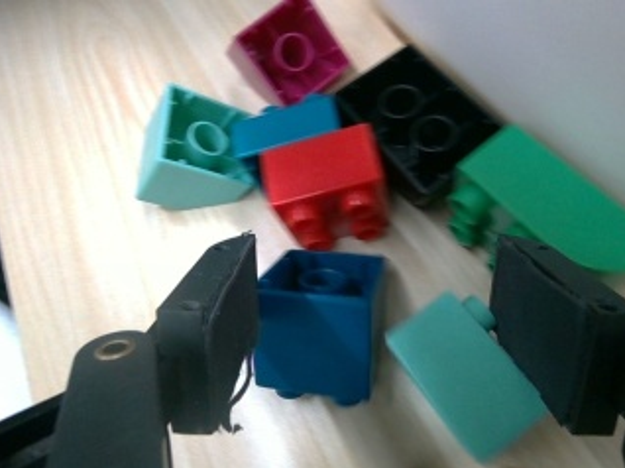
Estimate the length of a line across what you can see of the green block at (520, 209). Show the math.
True size: about 4.1 cm
Opposite edges: (460, 162), (600, 271)
Size in pixels = sqrt((600 - 460)^2 + (271 - 162)^2) = 177 px
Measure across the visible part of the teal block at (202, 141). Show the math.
True size: about 3.8 cm
Opposite edges: (192, 206), (210, 100)
Size in pixels = sqrt((210 - 192)^2 + (206 - 100)^2) = 108 px
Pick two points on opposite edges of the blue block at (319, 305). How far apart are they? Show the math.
True size: about 3.9 cm
Opposite edges: (314, 394), (323, 253)
Size in pixels = sqrt((323 - 314)^2 + (394 - 253)^2) = 141 px
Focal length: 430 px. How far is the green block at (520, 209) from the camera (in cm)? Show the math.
Depth = focal length * true size / size in pixels = 430 * 4.1 / 177 = 10.0 cm
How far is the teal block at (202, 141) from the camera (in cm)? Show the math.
Depth = focal length * true size / size in pixels = 430 * 3.8 / 108 = 15.1 cm
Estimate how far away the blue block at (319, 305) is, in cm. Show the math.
Depth = focal length * true size / size in pixels = 430 * 3.9 / 141 = 11.9 cm
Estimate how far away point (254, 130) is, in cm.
12.8
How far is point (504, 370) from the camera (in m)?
0.09
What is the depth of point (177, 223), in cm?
15.7
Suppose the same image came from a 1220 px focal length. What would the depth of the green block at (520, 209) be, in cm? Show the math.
Depth = focal length * true size / size in pixels = 1220 * 4.1 / 177 = 28.3 cm
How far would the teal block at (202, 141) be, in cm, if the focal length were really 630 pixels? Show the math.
Depth = focal length * true size / size in pixels = 630 * 3.8 / 108 = 22.2 cm
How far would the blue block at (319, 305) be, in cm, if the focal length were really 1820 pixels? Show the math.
Depth = focal length * true size / size in pixels = 1820 * 3.9 / 141 = 50.3 cm
